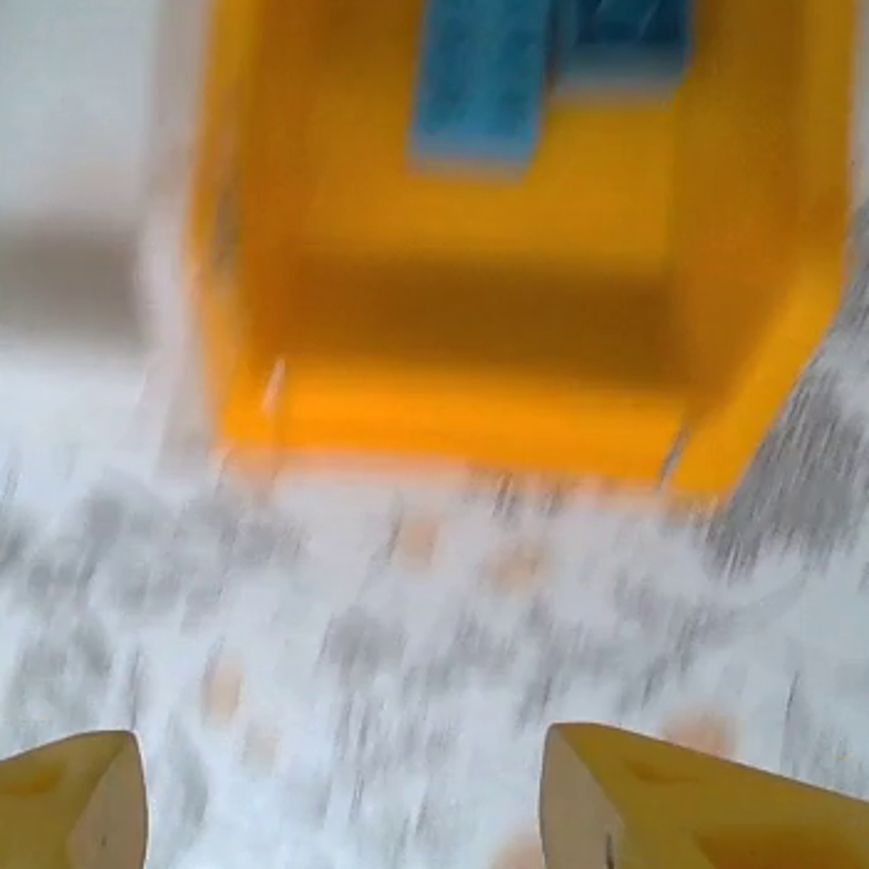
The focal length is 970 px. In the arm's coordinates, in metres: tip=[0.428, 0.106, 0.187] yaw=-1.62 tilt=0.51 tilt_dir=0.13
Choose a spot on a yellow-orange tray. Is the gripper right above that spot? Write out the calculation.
Yellow-orange tray: pixel (501, 404)
Going straight down, the gripper lands at: (399, 570)
Error right in the picture ≈ 0.025 m
Error up in the picture ≈ 0.041 m
Picture right, in the arm's axes = (cos(yaw), sin(yaw)) = (cos(-1.62), sin(-1.62)) = (-0.049, -0.999)
Picture up, in the arm's axes = (-sin(yaw), cos(yaw)) = (0.999, -0.049)
Move = error right × picture right + error up × picture up = 0.025 × (-0.049, -0.999) + 0.041 × (0.999, -0.049) = (0.040, -0.027) m
Target = tip + move = (0.428, 0.106) + (0.040, -0.027) = (0.468, 0.079) m
Distance to move = √(0.040² + (-0.027)²) = 0.048 m
Lined up (within 0.02 m)? 0.048 ≥ 0.02, so no
